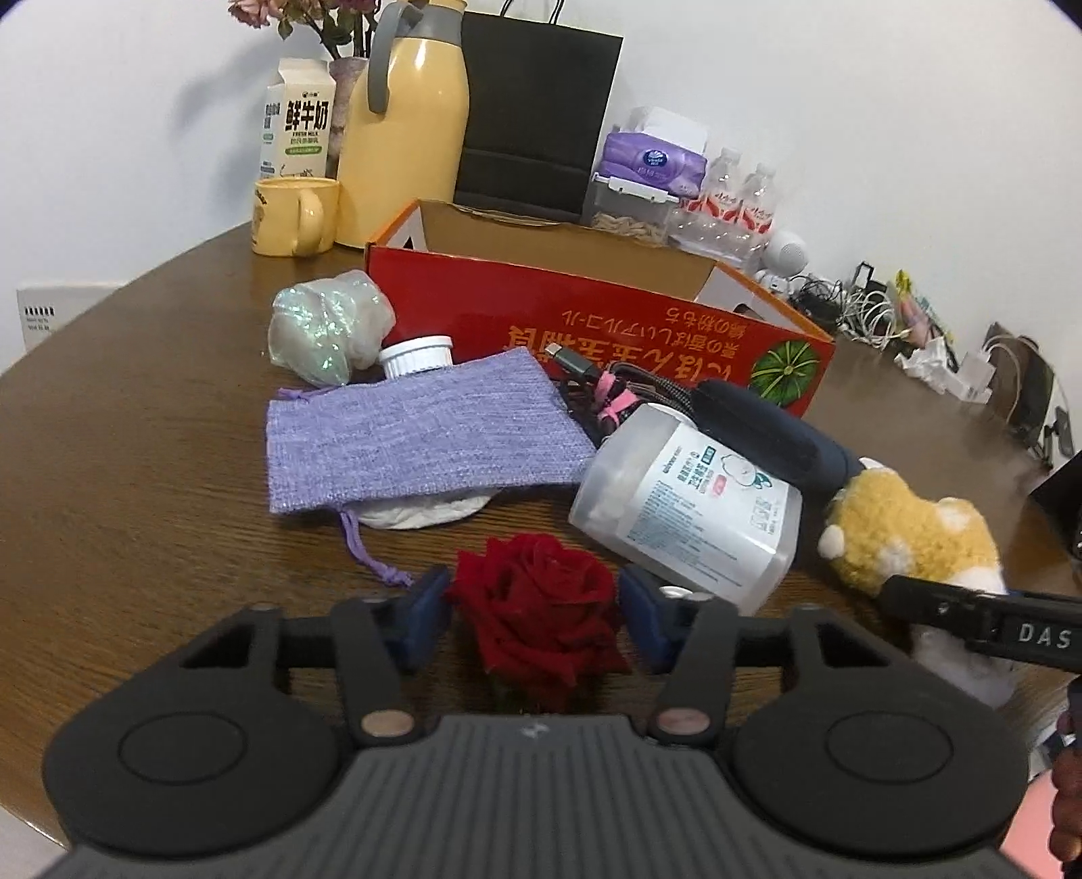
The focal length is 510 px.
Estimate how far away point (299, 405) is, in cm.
21.7
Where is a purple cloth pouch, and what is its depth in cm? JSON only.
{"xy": [490, 422], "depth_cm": 21.5}
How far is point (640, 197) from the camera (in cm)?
58.4
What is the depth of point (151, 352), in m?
0.26
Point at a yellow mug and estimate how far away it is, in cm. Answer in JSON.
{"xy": [295, 211], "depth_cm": 41.9}
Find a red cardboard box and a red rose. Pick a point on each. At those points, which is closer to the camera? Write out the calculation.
Red cardboard box: pixel (494, 282), depth ~ 27.3 cm
Red rose: pixel (539, 602), depth ~ 12.8 cm
Comparison: 12.8 < 27.3
Closer: red rose
